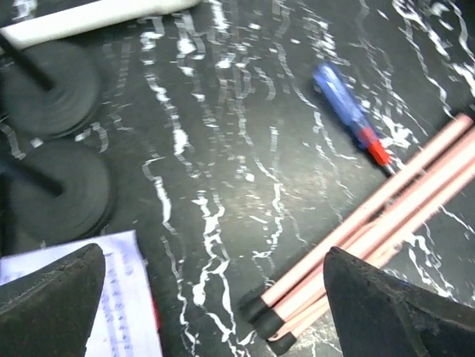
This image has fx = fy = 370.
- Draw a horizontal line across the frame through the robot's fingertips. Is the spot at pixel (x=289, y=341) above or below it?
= below
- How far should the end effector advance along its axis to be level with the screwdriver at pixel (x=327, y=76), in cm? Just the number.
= 26
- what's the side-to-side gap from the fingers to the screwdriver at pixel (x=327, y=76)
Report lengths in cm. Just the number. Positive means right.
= 11
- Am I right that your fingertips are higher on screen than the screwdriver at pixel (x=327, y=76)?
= no
